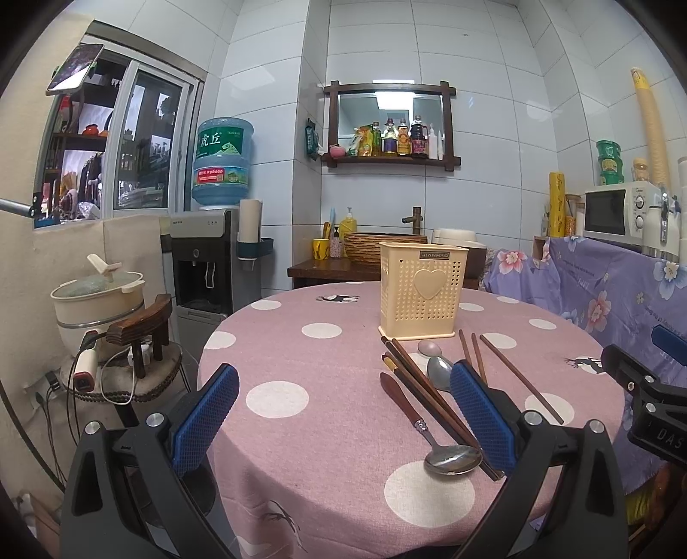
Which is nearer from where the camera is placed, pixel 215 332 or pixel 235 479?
pixel 235 479

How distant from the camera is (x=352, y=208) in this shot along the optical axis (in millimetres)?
1441

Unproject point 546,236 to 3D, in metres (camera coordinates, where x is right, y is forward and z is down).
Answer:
(1.119, 1.119, -0.286)

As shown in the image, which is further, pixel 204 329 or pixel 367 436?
pixel 204 329

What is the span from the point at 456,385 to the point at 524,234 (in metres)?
1.57

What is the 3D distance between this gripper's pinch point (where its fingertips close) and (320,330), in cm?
33.2

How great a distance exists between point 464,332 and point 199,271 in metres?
1.00

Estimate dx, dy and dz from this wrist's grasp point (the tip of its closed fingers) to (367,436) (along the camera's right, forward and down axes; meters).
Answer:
(0.021, 0.084, 0.101)

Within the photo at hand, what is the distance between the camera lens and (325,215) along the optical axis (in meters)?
1.48

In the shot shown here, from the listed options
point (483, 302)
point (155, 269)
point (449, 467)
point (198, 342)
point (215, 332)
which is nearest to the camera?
point (449, 467)

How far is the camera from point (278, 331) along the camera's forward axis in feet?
1.47

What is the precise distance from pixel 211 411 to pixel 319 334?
367 mm

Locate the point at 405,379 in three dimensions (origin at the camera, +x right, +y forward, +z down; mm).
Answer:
(75, 303, 112)

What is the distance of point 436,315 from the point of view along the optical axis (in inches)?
16.60

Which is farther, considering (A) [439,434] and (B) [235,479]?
(A) [439,434]

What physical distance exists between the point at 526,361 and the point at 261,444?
0.38 meters

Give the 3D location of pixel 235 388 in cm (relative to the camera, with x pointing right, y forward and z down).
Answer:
(-4.6, 9.9, 4.2)

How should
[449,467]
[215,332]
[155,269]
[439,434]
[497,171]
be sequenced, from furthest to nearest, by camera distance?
[497,171] → [155,269] → [215,332] → [439,434] → [449,467]

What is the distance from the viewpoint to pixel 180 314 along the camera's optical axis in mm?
1011

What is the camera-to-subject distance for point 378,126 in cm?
124.9

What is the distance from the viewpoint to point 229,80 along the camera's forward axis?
39.64 inches

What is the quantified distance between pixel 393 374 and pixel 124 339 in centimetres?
47.2

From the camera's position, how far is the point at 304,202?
1.24m

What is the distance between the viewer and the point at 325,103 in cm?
130.6

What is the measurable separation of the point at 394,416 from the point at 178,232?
106.7 cm

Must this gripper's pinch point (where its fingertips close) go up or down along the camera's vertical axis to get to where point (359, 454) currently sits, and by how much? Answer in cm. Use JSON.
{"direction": "down", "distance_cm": 10.6}

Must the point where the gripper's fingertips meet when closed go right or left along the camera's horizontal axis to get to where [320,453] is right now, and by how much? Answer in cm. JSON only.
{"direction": "left", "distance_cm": 2.0}
